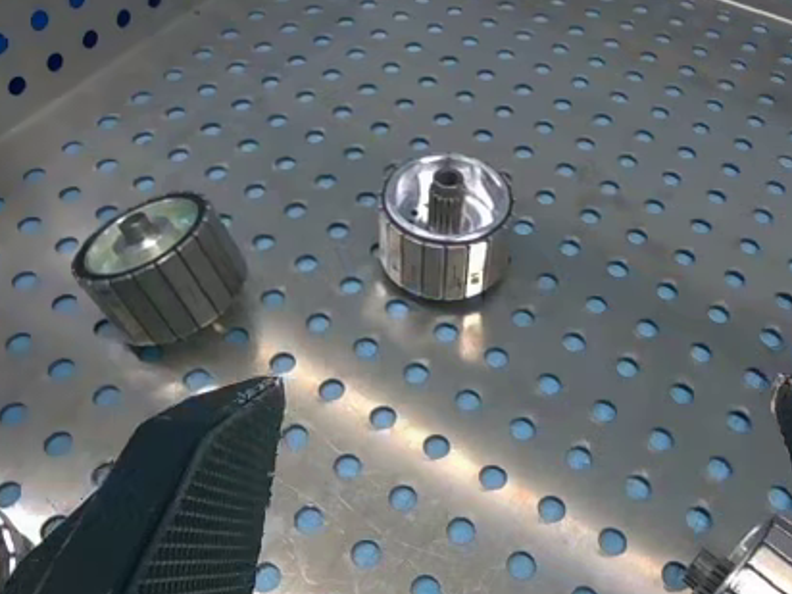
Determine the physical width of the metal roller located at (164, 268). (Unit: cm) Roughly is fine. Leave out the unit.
4

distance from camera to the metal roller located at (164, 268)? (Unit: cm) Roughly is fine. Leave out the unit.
19

